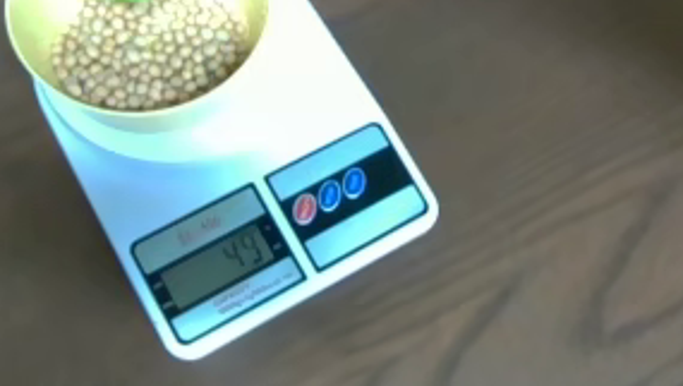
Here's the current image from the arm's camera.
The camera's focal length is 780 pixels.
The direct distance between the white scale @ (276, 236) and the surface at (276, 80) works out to 8.3 centimeters.
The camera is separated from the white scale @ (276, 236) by 37.9 centimeters.
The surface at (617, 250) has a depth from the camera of 41.1 centimeters.
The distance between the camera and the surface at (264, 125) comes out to 39.5 centimeters.
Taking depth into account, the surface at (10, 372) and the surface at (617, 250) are 30.8 centimeters apart.
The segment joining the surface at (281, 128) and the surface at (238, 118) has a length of 2.2 centimeters.
